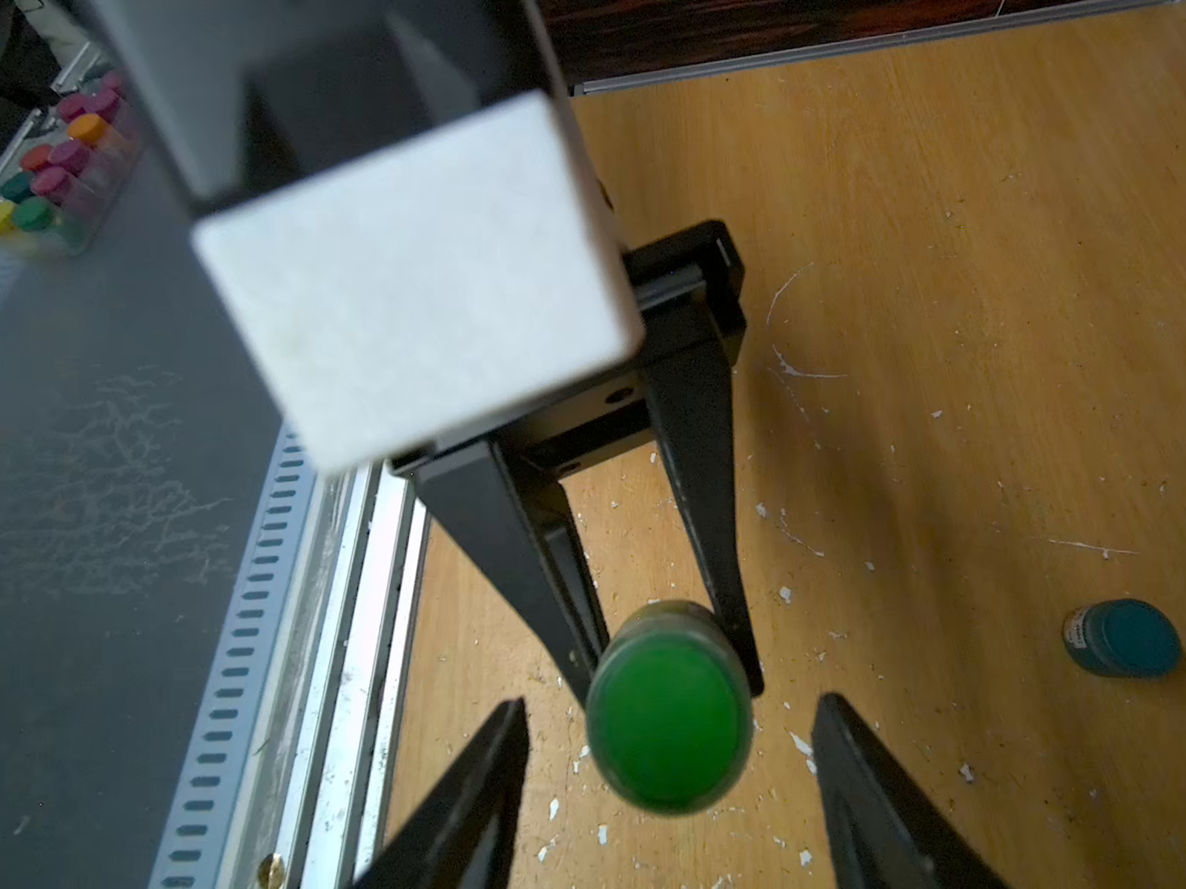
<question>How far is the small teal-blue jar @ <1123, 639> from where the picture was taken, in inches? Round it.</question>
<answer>9 in.</answer>
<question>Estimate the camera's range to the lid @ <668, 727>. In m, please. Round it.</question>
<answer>0.09 m.</answer>
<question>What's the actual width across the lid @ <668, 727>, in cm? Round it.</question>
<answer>3 cm.</answer>
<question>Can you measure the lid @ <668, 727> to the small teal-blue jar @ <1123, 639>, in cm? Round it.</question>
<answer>26 cm.</answer>
